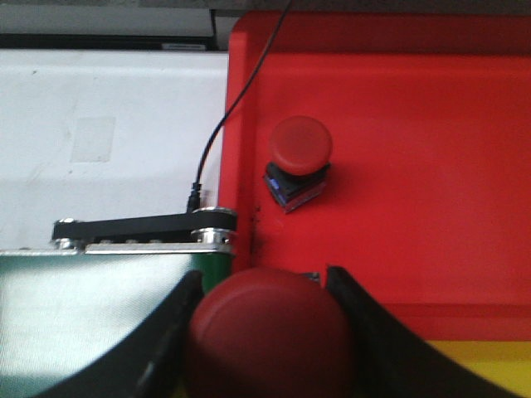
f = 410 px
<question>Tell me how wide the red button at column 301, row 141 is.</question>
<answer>about 4 cm</answer>
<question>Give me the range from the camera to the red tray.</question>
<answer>about 34 cm</answer>
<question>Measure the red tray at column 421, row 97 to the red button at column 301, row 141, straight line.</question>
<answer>about 16 cm</answer>
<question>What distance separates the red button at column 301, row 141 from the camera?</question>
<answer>about 24 cm</answer>
